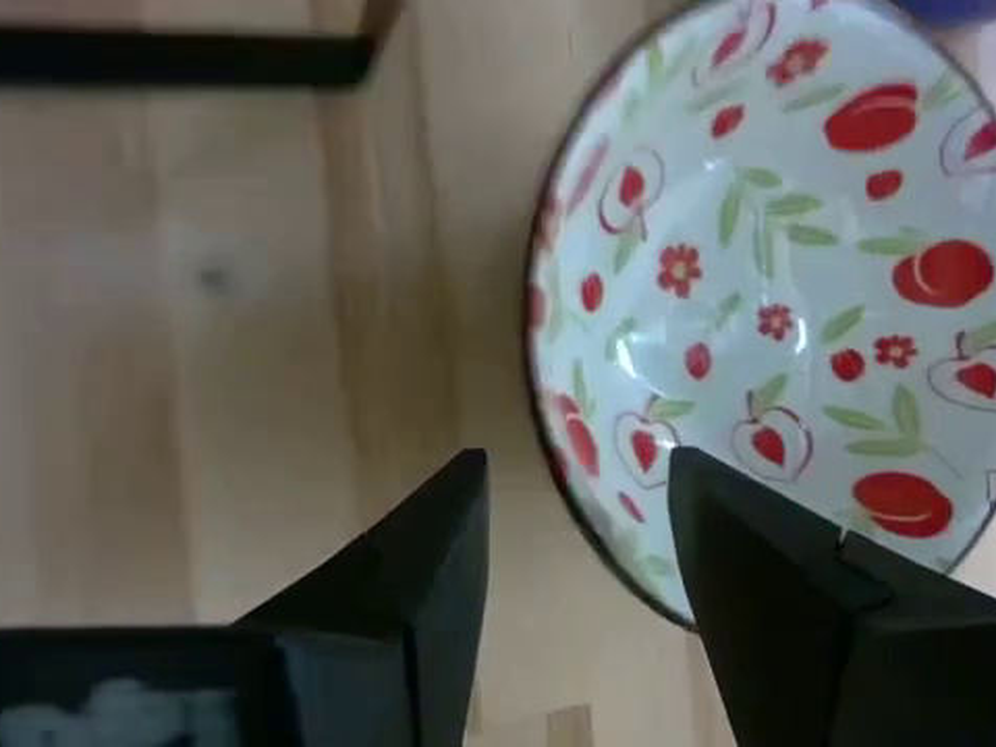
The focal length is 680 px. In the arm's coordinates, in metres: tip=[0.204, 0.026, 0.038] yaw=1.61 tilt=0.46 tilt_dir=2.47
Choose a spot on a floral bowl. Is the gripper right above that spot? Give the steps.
Floral bowl: pixel (785, 297)
Where the gripper would land: (503, 446)
Error right in the picture ≈ 0.071 m
Error up in the picture ≈ 0.036 m
Picture right, in the arm's axes = (cos(yaw), sin(yaw)) = (cos(1.61), sin(1.61)) = (-0.039, 0.999)
Picture up, in the arm's axes = (-sin(yaw), cos(yaw)) = (-0.999, -0.039)
Move = error right × picture right + error up × picture up = 0.071 × (-0.039, 0.999) + 0.036 × (-0.999, -0.039) = (-0.039, 0.070) m
Target = tip + move = (0.204, 0.026) + (-0.039, 0.070) = (0.165, 0.096) m
Distance to move = √((-0.039)² + 0.070²) = 0.080 m
Lined up (within 0.02 m)? 0.080 ≥ 0.02, so no
